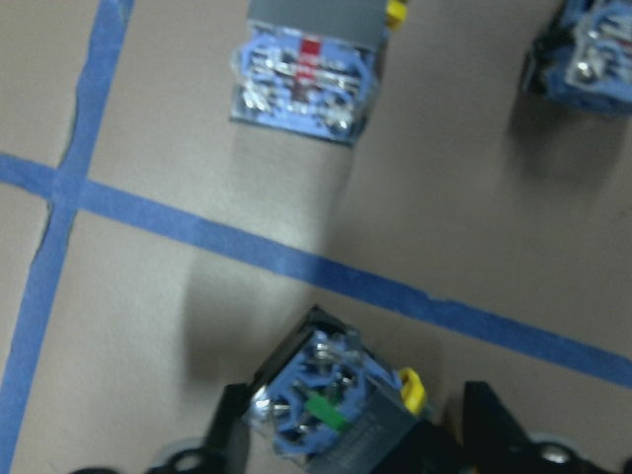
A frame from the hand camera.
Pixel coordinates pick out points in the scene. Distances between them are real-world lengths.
What's the straight distance from point (x=562, y=196) over to point (x=366, y=247)?

Around 6.9 cm

Depth of point (x=475, y=298) from the viewer?

Around 16.1 cm

Point (x=49, y=349) or point (x=470, y=390): which one is farther away from the camera?

Point (x=49, y=349)

How far is point (x=13, y=109) to point (x=470, y=390)?

Around 18.2 cm

Point (x=482, y=121) — depth?

Around 15.6 cm

What's the depth to point (x=562, y=196)?

Around 15.7 cm

Range to point (x=13, y=109)?

Around 16.1 cm

